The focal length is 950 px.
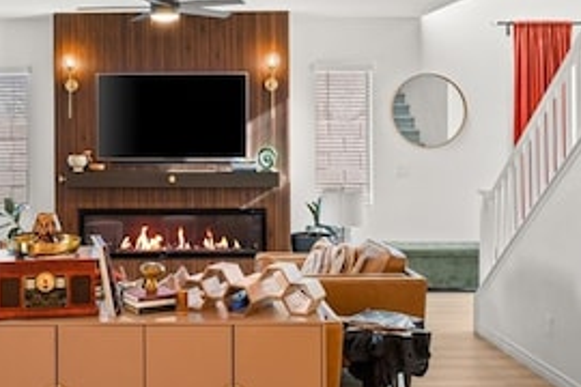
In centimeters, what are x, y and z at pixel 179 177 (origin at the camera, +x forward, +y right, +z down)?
(871, -102, -15)

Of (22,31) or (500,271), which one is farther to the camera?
(22,31)

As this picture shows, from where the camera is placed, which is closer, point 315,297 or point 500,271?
point 315,297

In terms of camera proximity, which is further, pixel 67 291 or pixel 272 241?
pixel 272 241

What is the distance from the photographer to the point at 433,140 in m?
9.63

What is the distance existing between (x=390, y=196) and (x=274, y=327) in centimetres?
563

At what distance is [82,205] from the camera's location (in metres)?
8.78

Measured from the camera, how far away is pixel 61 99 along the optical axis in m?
8.73

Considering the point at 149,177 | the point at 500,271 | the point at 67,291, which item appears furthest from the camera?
the point at 149,177

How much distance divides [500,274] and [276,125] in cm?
279

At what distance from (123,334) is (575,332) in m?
2.96

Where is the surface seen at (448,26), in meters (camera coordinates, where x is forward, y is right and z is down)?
(9.57, 1.53, -1.64)

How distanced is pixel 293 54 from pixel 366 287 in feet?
13.1

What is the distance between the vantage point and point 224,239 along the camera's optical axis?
8911 mm

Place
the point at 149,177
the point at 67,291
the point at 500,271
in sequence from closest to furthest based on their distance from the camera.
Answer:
the point at 67,291 < the point at 500,271 < the point at 149,177

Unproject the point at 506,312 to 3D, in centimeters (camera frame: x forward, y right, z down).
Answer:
(696, 148, 82)

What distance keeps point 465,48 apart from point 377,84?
946mm

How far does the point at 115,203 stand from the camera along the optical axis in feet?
28.9

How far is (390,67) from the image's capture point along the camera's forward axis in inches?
373

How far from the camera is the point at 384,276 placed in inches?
232

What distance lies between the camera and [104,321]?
4.01m

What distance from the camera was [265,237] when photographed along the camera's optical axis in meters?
8.99

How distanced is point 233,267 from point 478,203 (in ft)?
18.8
